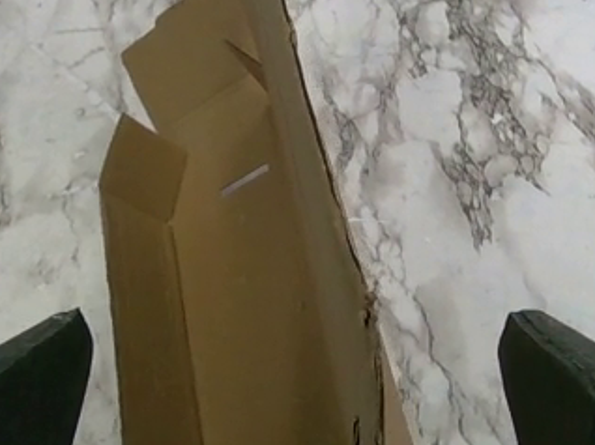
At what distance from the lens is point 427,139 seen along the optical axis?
17.23 inches

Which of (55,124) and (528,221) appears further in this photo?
(55,124)

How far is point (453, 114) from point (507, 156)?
0.042m

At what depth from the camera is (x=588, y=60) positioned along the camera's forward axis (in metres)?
0.468

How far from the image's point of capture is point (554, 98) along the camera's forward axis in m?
0.453

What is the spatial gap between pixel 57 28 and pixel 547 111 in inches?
12.32

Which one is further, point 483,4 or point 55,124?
point 483,4

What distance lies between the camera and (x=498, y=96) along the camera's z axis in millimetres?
454

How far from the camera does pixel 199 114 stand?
1.262ft

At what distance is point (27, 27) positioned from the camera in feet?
1.565

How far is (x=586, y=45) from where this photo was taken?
47.4cm

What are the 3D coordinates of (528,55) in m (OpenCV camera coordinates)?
(0.149, -0.108, 0.470)

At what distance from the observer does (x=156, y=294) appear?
1.080 ft

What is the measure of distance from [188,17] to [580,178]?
240 mm

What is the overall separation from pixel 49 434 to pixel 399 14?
41.3 centimetres

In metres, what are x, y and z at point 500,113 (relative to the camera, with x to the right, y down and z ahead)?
(0.125, -0.067, 0.447)

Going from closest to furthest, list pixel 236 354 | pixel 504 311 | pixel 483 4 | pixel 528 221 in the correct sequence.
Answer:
1. pixel 236 354
2. pixel 504 311
3. pixel 528 221
4. pixel 483 4

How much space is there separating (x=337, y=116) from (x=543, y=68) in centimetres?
13.9

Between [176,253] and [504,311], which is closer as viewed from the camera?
[176,253]

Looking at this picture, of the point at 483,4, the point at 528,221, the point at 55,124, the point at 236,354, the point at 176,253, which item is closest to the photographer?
the point at 236,354

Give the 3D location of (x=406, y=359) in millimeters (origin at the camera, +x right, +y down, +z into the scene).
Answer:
(56, 70, 372)

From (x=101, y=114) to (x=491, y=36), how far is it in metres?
0.251

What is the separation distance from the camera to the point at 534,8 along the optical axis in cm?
48.9
